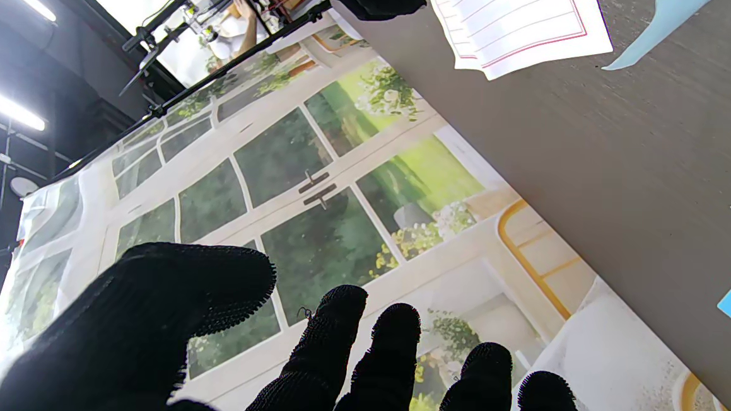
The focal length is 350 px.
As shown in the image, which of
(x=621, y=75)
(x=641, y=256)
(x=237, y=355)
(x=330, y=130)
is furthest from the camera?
(x=330, y=130)

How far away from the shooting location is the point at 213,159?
0.85 m

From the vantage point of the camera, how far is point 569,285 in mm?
468

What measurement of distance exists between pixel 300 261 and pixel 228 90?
2.218 ft

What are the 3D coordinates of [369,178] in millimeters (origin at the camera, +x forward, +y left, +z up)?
(647, -6, 50)

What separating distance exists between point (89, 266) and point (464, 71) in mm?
902

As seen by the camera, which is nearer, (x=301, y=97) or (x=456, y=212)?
(x=456, y=212)

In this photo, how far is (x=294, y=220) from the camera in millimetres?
650

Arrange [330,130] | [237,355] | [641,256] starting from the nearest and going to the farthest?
[641,256] → [237,355] → [330,130]

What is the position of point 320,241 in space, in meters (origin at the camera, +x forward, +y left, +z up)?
(0.600, 0.080, -0.063)

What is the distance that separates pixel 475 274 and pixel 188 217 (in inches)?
24.17

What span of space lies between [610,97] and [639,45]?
5.3cm

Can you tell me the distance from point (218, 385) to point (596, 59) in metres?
0.60

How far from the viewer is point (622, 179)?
315 mm

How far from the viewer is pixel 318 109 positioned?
2.675 ft

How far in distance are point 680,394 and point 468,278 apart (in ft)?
0.85

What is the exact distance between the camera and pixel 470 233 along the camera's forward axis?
1.760ft

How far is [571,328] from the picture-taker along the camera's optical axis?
1.441 feet

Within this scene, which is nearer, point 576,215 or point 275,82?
point 576,215

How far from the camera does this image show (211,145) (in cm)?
89.1

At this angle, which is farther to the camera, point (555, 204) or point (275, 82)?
point (275, 82)

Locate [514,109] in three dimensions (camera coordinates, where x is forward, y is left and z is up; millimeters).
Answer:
(422, -175, 111)

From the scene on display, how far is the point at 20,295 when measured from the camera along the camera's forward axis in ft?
2.64
